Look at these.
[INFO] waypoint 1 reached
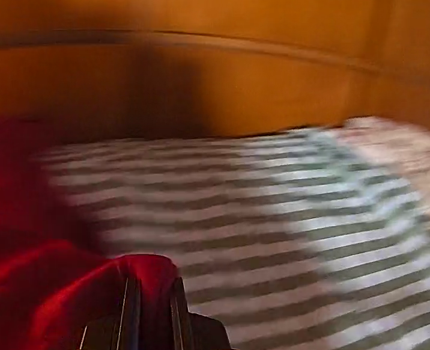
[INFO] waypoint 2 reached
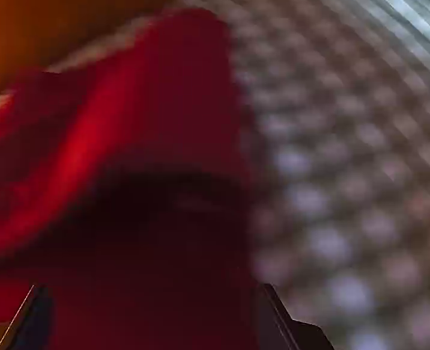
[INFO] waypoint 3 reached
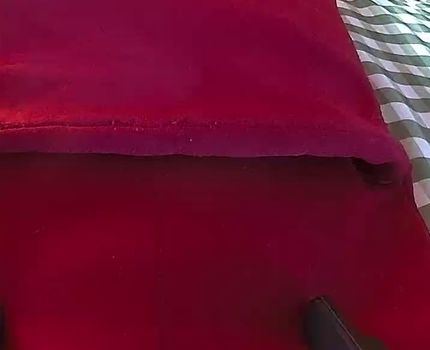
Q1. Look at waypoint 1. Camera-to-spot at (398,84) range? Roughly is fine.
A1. around 68 cm

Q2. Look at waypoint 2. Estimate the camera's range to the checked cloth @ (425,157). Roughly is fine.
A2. around 20 cm

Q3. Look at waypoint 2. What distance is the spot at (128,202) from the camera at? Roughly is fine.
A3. around 21 cm

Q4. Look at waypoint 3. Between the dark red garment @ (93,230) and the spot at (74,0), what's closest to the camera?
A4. the dark red garment @ (93,230)

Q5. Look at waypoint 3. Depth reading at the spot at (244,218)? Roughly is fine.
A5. around 13 cm

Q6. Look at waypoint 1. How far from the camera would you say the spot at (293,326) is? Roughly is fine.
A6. around 32 cm

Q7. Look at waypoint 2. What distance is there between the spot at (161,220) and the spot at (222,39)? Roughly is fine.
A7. around 17 cm

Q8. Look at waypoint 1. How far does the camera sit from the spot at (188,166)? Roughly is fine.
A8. around 47 cm

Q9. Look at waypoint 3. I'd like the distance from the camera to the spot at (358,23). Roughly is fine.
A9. around 28 cm

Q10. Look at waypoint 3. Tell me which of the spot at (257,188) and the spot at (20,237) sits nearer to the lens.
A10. the spot at (20,237)

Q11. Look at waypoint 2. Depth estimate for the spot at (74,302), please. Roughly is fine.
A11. around 18 cm

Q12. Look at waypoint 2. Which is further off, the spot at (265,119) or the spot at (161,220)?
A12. the spot at (265,119)

